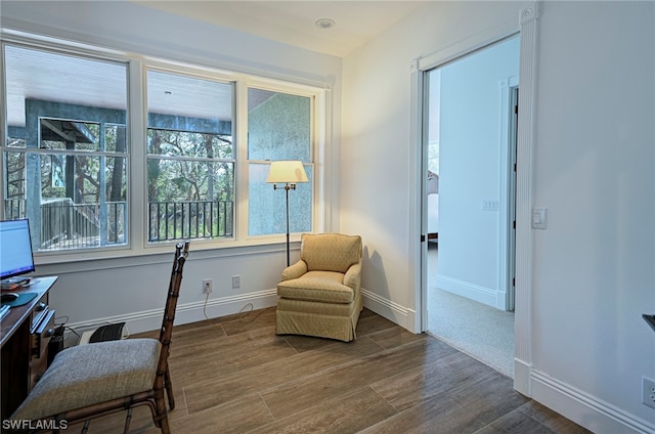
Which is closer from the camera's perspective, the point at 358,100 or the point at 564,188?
the point at 564,188

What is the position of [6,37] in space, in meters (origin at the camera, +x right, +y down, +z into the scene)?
(-2.40, -1.35, 2.44)

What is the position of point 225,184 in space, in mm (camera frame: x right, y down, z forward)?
(-1063, -336, 3396)

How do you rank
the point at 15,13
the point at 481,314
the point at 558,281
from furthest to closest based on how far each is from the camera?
the point at 481,314 > the point at 15,13 > the point at 558,281

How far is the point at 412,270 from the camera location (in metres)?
2.97

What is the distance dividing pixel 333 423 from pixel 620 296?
1653 millimetres

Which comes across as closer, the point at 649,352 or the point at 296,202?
the point at 649,352

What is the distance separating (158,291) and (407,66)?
3.09 m

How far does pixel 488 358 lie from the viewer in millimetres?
2521

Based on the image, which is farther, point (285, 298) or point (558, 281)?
point (285, 298)

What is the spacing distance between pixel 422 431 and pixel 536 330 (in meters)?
0.95

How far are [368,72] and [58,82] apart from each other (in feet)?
9.13

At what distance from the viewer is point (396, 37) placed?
3.09 metres

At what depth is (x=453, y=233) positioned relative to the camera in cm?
416

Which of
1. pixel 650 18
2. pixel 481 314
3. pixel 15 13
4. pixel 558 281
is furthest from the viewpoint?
pixel 481 314

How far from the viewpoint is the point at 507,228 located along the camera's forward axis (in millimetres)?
3564

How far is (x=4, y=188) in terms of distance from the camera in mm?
2477

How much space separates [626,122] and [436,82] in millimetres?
4242

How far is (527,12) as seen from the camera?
2.00 m

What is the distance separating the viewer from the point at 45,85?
8.55 ft

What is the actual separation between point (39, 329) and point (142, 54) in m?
2.31

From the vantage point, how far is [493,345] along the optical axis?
274cm

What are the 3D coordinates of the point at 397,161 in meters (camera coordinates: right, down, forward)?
(0.67, -0.53, 3.10)
